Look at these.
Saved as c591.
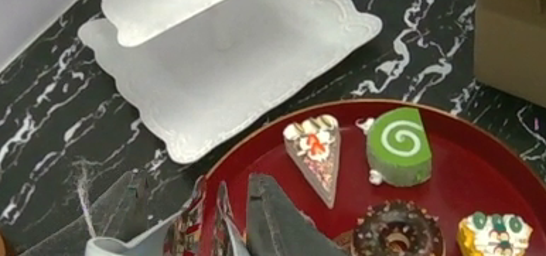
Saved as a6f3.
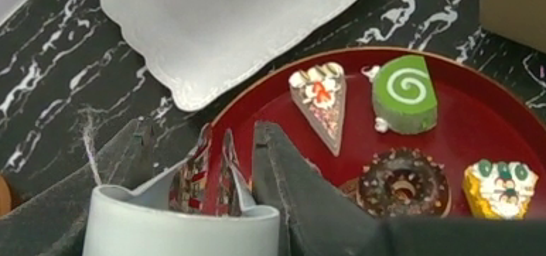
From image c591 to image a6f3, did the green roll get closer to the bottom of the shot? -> no
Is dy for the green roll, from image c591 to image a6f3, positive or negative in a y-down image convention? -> negative
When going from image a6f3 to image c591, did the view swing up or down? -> up
